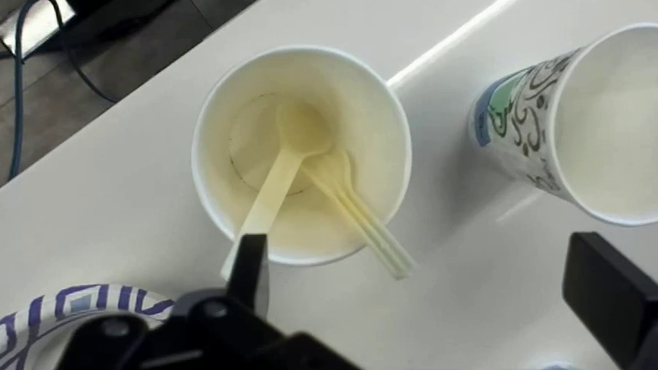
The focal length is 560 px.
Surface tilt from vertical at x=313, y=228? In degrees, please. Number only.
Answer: 5
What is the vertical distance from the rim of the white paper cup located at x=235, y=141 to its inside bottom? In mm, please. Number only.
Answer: 110
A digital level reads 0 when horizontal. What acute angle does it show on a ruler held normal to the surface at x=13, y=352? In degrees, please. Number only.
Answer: 27
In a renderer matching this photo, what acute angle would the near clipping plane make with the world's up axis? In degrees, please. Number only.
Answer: 77
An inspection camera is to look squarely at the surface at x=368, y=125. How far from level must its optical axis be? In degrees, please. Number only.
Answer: 7
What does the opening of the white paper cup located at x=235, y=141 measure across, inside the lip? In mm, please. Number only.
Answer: 80
